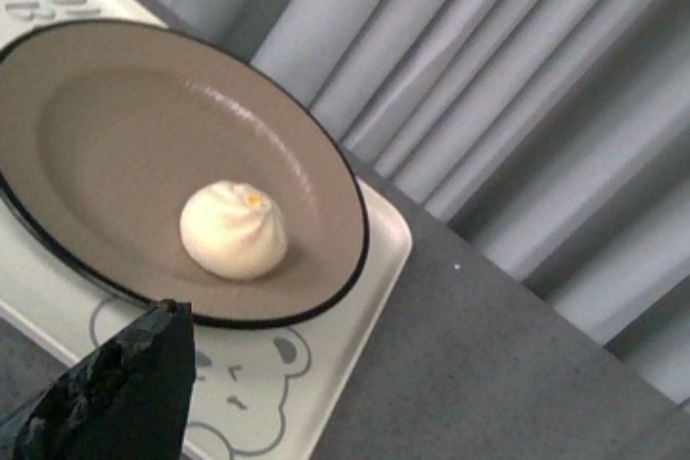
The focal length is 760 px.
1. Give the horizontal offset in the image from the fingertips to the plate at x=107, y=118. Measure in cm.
18.9 to the left
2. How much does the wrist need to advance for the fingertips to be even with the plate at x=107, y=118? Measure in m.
0.303
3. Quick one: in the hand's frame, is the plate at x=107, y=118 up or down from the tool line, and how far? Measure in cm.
12.6 down
